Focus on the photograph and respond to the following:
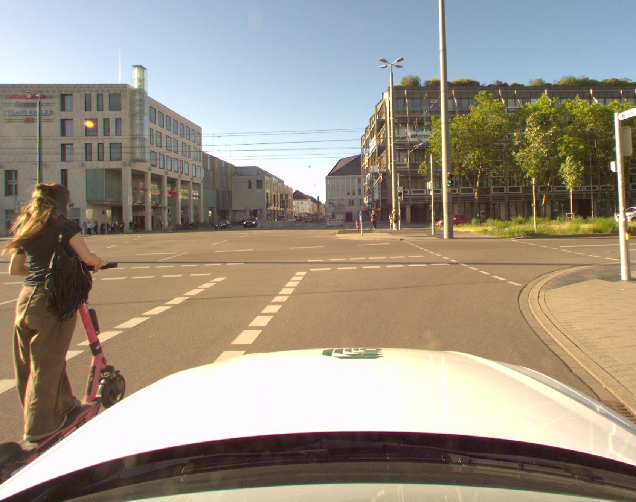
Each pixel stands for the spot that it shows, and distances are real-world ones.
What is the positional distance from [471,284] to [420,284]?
1.04m

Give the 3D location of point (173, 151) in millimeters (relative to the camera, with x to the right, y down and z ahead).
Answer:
(-25559, -17715, 65889)

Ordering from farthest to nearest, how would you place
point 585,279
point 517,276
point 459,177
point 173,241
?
point 459,177 → point 173,241 → point 517,276 → point 585,279

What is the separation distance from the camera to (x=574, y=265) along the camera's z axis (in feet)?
31.4

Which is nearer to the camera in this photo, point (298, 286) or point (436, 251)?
point (298, 286)

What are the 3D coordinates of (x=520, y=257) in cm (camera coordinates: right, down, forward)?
(648, 20, 1125)

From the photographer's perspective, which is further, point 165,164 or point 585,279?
point 165,164

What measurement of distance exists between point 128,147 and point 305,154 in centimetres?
3867

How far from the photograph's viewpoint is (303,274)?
30.5ft

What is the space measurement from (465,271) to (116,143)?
56712 mm

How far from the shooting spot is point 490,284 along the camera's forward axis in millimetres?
7303

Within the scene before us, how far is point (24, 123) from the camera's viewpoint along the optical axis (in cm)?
5281

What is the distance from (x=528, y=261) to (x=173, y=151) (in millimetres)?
66958

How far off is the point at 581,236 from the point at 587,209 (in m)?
49.7

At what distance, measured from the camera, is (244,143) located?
26.0m

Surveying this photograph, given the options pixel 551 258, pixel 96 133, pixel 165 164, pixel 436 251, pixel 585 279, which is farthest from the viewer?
pixel 165 164

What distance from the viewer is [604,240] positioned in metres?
15.4

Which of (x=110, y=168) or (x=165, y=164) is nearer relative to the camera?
(x=110, y=168)

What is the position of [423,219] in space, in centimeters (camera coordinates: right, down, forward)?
(1789, -515, 6019)

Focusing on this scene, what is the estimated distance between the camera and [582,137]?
134 ft

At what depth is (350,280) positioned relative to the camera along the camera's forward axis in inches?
323

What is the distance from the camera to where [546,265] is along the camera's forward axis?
953 cm

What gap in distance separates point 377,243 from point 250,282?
9.00m
